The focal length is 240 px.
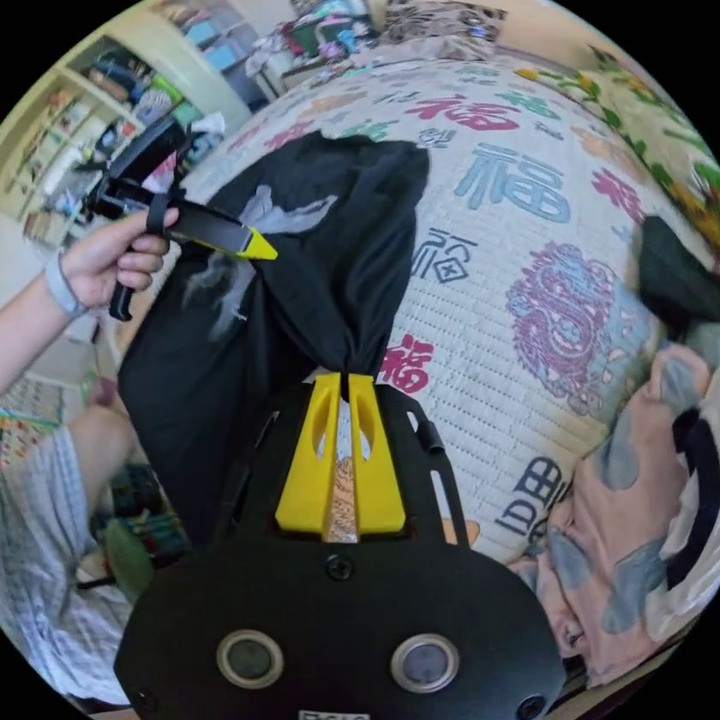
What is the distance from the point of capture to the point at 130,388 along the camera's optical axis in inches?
12.86

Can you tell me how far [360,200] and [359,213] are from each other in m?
0.021

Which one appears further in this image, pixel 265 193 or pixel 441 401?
pixel 265 193

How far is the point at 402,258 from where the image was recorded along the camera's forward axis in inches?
8.46

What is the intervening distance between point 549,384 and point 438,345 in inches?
3.86

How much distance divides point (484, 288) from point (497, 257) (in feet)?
0.125

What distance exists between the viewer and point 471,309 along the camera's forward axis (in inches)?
7.57

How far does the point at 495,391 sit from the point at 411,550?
15.9cm

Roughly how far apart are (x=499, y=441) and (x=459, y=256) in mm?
165

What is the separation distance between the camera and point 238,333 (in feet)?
0.844

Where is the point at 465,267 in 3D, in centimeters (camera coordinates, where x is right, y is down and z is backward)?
(9.7, -8.6, -20.3)

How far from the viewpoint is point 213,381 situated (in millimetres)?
257

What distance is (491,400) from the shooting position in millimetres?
171

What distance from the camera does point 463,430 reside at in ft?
0.565

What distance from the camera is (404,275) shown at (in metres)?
0.214

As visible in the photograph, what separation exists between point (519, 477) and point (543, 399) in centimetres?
6.4

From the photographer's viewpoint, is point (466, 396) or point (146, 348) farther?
point (146, 348)

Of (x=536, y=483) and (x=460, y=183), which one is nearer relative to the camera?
(x=536, y=483)

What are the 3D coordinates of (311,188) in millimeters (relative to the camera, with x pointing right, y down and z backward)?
(-61, -237, -282)

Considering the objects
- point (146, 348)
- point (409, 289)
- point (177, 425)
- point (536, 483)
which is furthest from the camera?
point (146, 348)

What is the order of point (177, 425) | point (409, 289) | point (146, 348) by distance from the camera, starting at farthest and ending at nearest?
point (146, 348), point (177, 425), point (409, 289)

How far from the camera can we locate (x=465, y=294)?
0.197 metres

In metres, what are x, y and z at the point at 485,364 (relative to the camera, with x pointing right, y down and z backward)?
(0.100, 0.002, -0.179)
